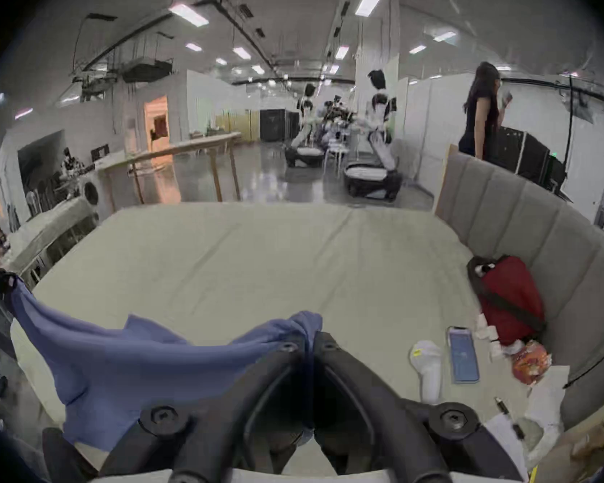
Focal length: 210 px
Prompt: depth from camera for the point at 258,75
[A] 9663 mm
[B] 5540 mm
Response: B

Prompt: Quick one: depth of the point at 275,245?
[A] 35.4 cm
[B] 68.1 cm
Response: B

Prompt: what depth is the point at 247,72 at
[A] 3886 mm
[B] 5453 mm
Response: B

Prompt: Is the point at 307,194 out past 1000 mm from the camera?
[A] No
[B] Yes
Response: B

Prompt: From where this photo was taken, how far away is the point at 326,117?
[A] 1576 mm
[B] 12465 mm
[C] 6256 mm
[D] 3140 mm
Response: D

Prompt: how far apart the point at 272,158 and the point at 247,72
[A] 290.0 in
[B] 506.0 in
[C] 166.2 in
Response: C

